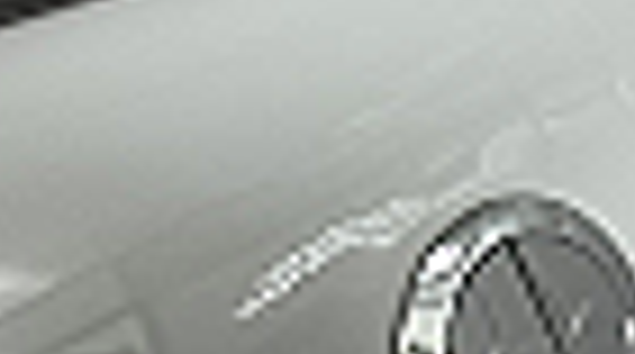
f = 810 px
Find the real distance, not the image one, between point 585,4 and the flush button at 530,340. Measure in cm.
7.5 cm.

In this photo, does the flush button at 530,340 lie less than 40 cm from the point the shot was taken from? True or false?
True.

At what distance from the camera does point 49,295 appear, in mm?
118 mm.

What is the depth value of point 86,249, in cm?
12.0 cm.

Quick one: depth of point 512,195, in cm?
15.3 cm.

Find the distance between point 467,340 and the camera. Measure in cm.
14.3 cm.

